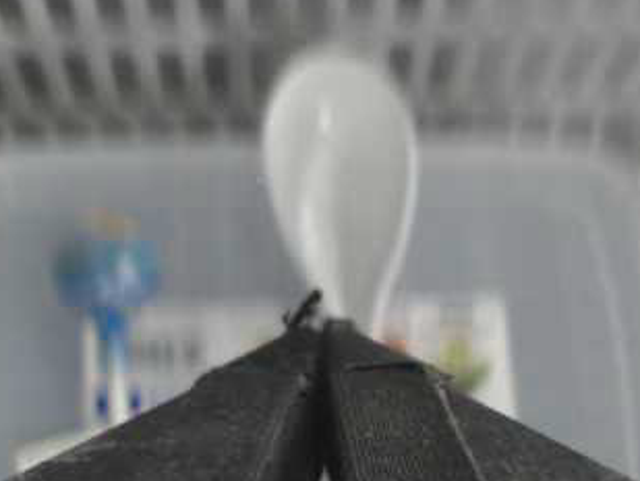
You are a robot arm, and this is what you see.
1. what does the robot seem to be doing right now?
it seems to be gripping a white spoon and holding it up inside a grey bin or basket.
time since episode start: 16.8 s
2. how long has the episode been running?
16.8 seconds
3. Work out how far the glossy white chinese spoon at (342, 183) is from the camera's viewpoint. Round it.
About 37cm.
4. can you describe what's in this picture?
a dark gripper holds a shiny white spoon in front of a grey slotted basket, with a blurry blue object and a white item with printed markings behind it.
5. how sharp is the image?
pretty blurry and low-res
